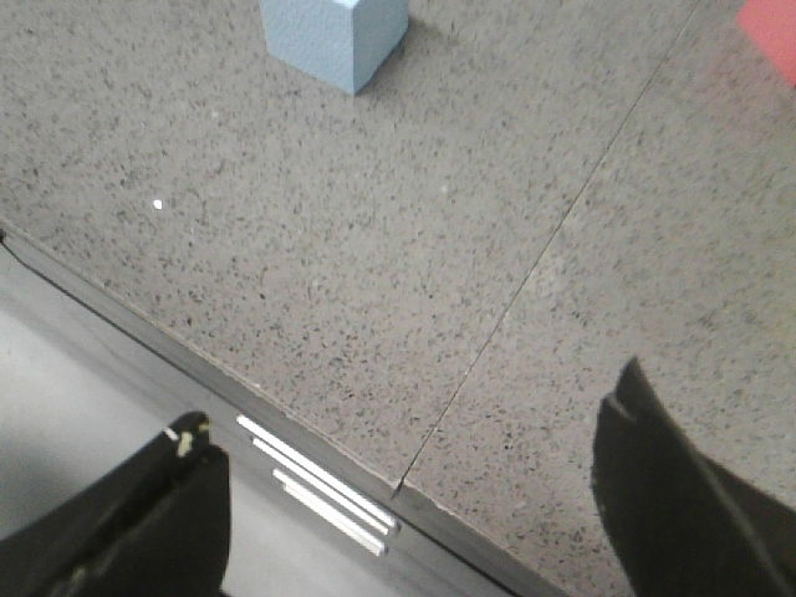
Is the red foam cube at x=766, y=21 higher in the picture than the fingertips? Yep
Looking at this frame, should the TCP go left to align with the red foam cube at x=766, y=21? Nope
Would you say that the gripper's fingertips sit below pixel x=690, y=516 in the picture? Nope
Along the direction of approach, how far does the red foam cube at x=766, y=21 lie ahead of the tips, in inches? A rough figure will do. About 12 in
